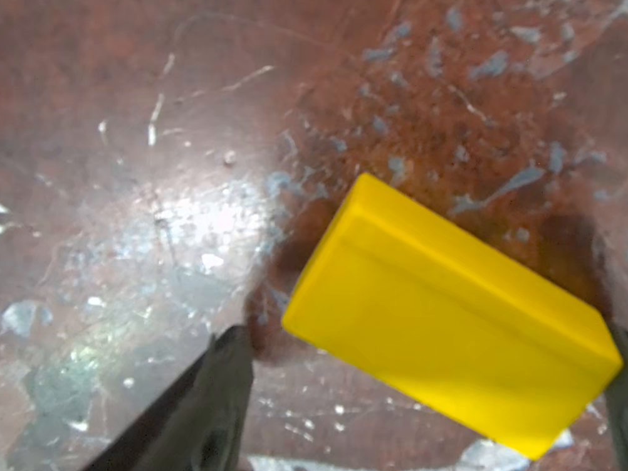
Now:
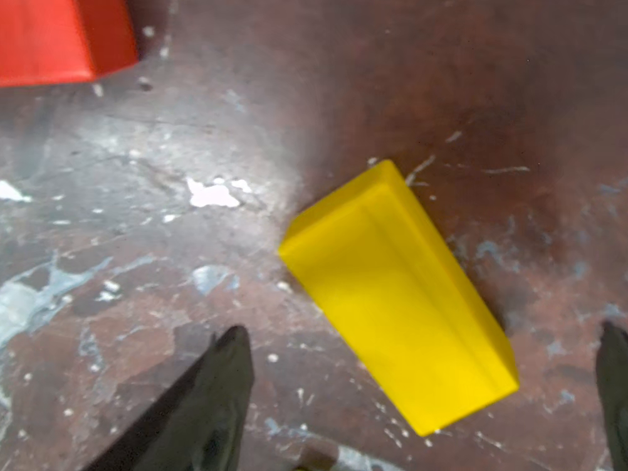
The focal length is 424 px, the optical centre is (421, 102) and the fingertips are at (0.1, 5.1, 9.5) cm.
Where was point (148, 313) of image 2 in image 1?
out of view
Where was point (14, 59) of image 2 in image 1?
out of view
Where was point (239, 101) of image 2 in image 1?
out of view
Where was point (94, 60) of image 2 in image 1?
out of view
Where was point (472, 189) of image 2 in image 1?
[225, 117]
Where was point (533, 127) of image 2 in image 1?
[250, 13]
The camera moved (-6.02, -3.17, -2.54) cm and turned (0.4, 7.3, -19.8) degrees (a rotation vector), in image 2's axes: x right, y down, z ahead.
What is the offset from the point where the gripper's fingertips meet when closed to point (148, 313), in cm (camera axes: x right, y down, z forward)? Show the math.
Same point in image 1: out of view, so can't triangulate
Depth: about 11.3 cm
Right of the camera: about -7.3 cm
Down from the camera: about 5.3 cm
From the fingertips = (right, down, depth) - fingertips = (-7.3, 5.3, 11.3) - (0.1, 5.1, 9.5) = (-7.4, 0.2, 1.8) cm
Between the fingers? no
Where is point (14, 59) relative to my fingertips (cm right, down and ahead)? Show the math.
Same point in image 1: out of view, so can't triangulate
Depth: about 8.0 cm
Right of the camera = (x - centre x) * depth / focal length = (14 - 421) * 8.0 / 424 = -7.7 cm
Down from the camera = (y - centre y) * depth / focal length = (59 - 102) * 8.0 / 424 = -0.8 cm
From the fingertips = (right, down, depth) - fingertips = (-7.7, -0.8, 8.0) - (0.1, 5.1, 9.5) = (-7.8, -5.9, -1.5) cm
Between the fingers? no
